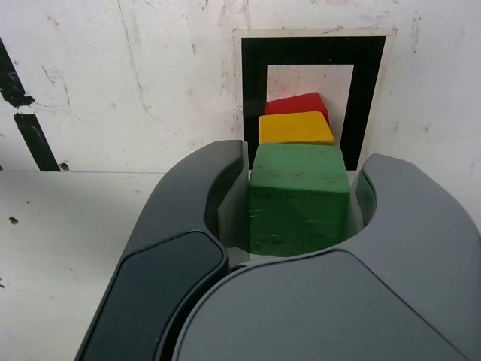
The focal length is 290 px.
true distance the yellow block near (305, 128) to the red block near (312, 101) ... 1.7 inches.
